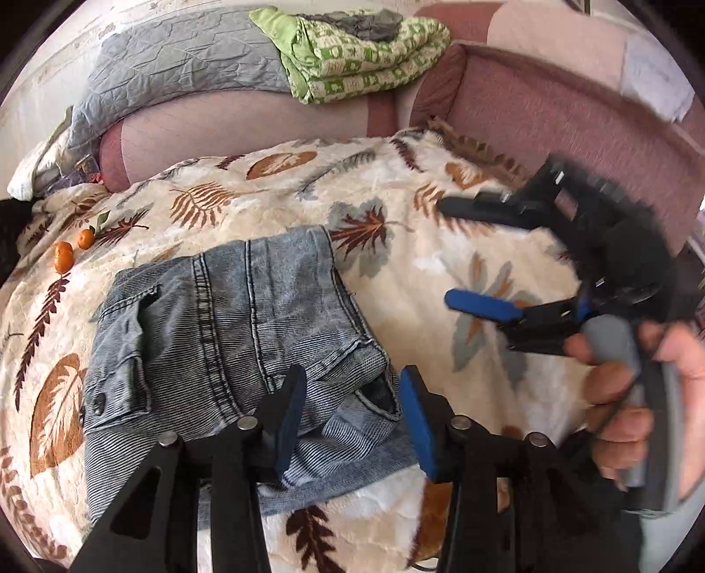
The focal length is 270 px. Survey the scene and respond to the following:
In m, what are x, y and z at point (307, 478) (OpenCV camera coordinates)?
(-0.024, 0.096, 0.123)

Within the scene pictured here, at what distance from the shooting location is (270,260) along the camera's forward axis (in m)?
0.199

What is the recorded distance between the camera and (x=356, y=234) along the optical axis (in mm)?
308

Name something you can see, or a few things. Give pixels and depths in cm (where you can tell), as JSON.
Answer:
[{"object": "leaf-print blanket", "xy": [441, 282], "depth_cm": 25.7}, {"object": "grey quilt", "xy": [176, 66]}, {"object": "green patterned quilt", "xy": [353, 57]}, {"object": "folded grey denim pants", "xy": [229, 353], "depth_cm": 15.4}]

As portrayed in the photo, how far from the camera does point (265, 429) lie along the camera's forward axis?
73mm

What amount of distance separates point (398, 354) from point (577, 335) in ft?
0.455

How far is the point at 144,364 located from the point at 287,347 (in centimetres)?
9.5

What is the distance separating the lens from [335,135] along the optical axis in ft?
1.917

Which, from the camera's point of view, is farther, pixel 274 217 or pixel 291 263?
pixel 274 217

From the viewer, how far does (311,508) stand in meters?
0.129

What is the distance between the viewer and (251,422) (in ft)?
0.244

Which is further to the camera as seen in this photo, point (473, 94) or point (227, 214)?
point (473, 94)

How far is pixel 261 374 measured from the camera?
0.155 m

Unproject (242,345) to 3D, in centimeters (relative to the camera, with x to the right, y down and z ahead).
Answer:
(-6.9, 2.7, 16.0)

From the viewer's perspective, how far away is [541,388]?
0.619 feet

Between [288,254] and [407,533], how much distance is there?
220 mm

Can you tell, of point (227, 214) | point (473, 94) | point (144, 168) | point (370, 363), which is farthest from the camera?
point (473, 94)

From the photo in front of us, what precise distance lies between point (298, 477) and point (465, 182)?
0.521m
